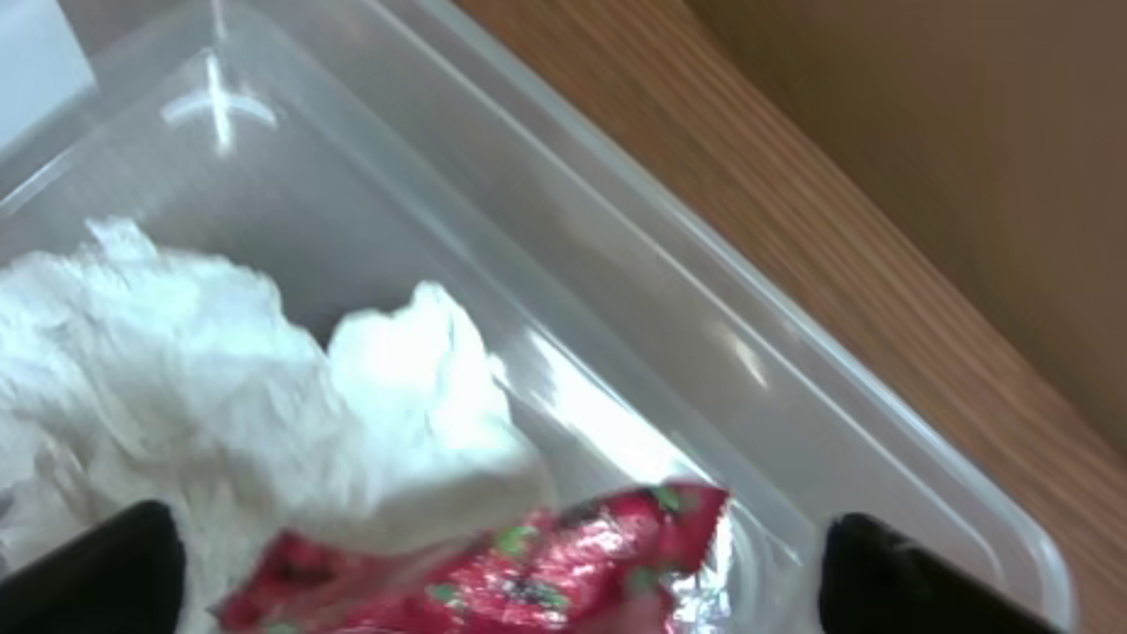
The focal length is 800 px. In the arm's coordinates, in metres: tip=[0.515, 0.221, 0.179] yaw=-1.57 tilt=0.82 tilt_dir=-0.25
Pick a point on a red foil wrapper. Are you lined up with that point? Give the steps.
Red foil wrapper: at (520, 613)
Where the gripper would land if lowered vertically: (363, 539)
Gap right in the image ≈ 0.039 m
Gap up in the image ≈ -0.018 m
Image right, in the arm's axes = (cos(yaw), sin(yaw)) = (cos(-1.57), sin(-1.57)) = (0.001, -1.000)
Image up, in the arm's axes = (-sin(yaw), cos(yaw)) = (1.000, 0.001)
Move = gap right × image right + gap up × image up = 0.039 × (0.001, -1.000) + (-0.018) × (1.000, 0.001) = (-0.018, -0.039) m
Target = tip + move = (0.515, 0.221) + (-0.018, -0.039) = (0.497, 0.182) m
Distance to move = √((-0.018)² + (-0.039)²) = 0.043 m
Lined up (within 0.02 m)? 0.043 ≥ 0.02, so no
